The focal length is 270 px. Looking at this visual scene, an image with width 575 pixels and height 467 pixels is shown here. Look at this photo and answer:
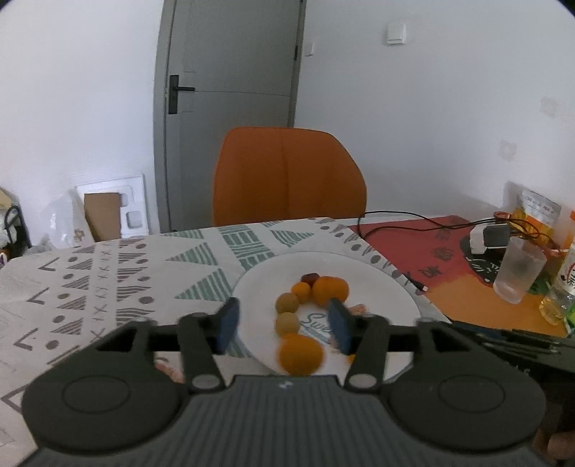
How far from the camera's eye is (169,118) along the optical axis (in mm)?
1324

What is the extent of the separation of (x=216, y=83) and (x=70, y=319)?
4.947 ft

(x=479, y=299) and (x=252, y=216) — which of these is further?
(x=252, y=216)

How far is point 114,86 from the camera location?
1088mm

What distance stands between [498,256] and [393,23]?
3.169 feet

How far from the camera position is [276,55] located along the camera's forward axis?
139.1 cm

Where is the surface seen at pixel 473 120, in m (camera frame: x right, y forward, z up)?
(0.589, 0.624, 0.376)

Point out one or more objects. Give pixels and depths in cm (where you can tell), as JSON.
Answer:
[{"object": "plate", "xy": [377, 284], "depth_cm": 32.4}, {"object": "blurred orange", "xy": [301, 354]}]

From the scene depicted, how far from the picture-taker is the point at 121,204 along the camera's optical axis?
1396 millimetres

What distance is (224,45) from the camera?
4.049 ft

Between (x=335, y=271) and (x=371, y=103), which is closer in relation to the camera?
(x=335, y=271)

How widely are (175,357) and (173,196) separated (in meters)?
1.493

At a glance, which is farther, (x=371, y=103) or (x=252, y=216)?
(x=371, y=103)

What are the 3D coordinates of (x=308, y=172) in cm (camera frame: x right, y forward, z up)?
(6.9, 79.3, 20.5)

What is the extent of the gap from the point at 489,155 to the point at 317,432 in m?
0.875

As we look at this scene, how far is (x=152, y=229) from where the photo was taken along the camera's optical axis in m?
1.575

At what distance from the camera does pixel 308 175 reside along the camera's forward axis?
794 mm

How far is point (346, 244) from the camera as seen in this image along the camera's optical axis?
45.4 centimetres
